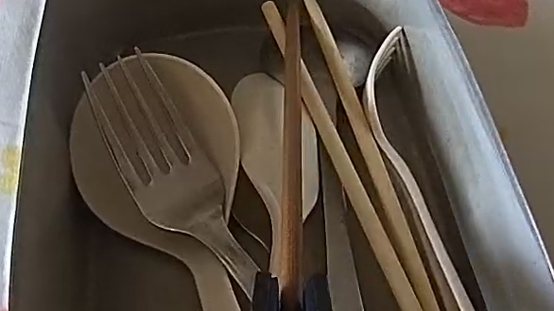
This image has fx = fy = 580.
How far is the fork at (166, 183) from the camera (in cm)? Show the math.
Real size ≈ 2.6 cm
Edge pixels: (135, 201), (210, 160)
Size in pixels = √((210 − 135)² + (201 − 160)²) = 85 px
Depth = focal length × real size / size in pixels = 580 × 2.6 / 85 = 17.7 cm
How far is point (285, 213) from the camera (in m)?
0.142
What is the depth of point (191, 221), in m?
0.164
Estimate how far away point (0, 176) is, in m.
0.193
